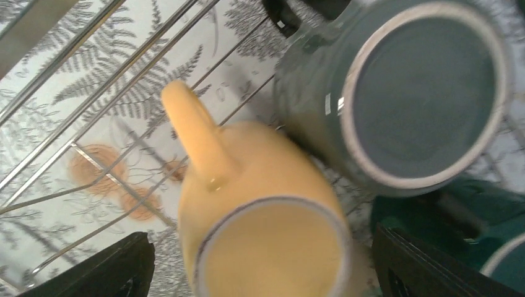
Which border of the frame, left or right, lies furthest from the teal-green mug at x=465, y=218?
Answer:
left
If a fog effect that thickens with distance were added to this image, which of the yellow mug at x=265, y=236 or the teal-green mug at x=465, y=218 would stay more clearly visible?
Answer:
the yellow mug
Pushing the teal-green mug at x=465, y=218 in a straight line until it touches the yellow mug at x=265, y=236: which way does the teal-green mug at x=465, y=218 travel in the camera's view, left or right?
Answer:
left
